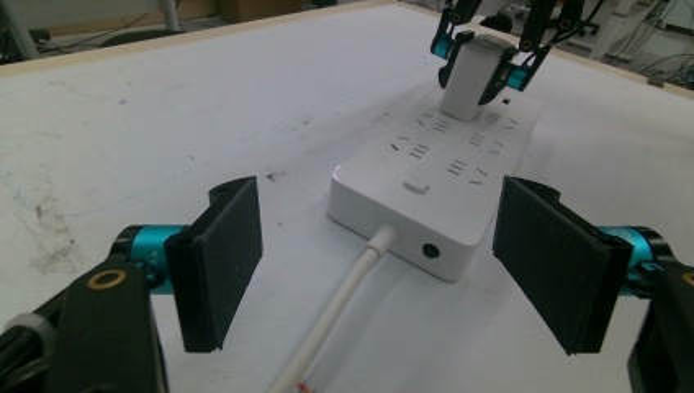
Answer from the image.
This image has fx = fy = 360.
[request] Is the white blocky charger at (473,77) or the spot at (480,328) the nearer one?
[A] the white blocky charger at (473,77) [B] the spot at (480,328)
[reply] [B] the spot at (480,328)
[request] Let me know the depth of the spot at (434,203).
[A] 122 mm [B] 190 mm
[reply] [B] 190 mm
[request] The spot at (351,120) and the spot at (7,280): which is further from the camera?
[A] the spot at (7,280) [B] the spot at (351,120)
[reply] [B] the spot at (351,120)
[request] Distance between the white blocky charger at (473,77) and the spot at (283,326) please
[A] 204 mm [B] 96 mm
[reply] [A] 204 mm
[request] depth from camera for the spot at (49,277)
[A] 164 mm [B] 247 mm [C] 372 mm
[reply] [A] 164 mm
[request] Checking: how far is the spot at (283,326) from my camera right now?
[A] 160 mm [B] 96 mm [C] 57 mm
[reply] [A] 160 mm
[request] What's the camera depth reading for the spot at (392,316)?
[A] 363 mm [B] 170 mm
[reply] [B] 170 mm
